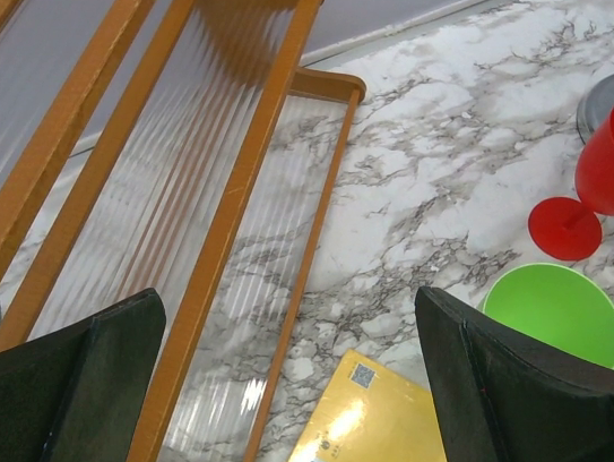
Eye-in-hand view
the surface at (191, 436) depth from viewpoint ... 0.420 meters.
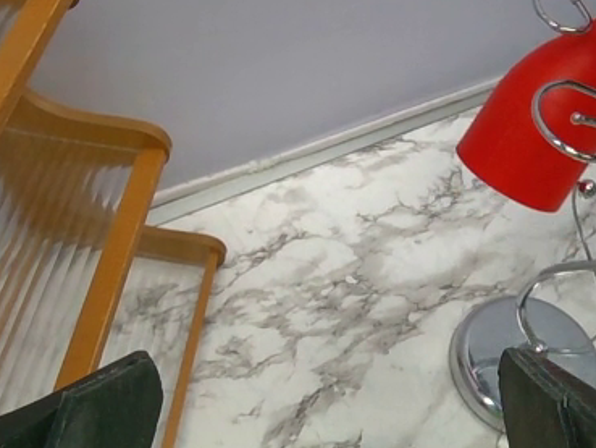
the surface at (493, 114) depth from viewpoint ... 0.398 meters.
